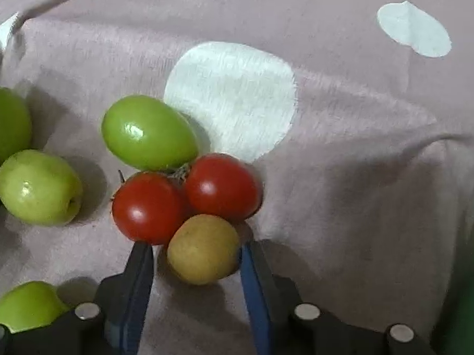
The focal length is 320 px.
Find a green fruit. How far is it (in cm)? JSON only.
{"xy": [141, 130], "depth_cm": 13.7}
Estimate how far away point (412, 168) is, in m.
0.115
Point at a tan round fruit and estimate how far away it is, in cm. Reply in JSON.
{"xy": [202, 254], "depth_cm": 10.7}
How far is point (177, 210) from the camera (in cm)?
12.4
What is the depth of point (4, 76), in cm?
18.7
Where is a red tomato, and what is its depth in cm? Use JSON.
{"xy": [219, 186], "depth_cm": 12.6}
